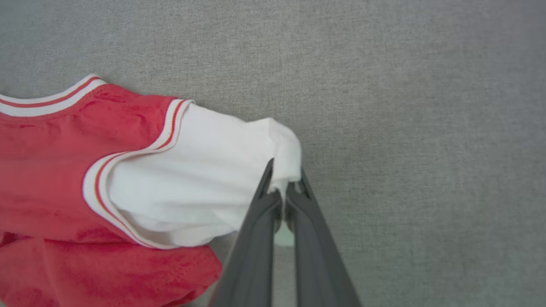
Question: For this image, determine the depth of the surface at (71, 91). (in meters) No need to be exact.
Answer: 0.19 metres.

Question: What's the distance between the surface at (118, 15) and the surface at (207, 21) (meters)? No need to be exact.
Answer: 0.10 metres.

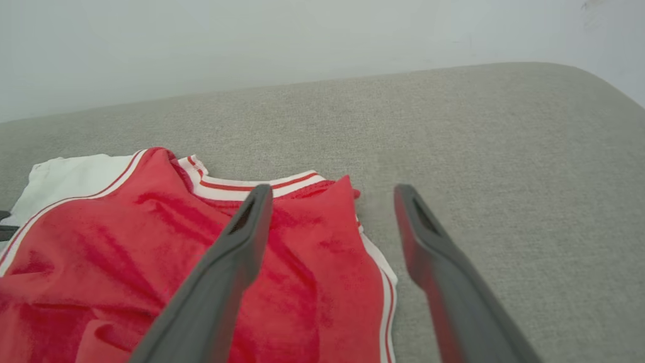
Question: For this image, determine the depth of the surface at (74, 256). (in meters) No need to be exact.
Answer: 0.20 metres.

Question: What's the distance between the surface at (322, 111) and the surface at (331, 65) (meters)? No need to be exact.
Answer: 0.26 metres.

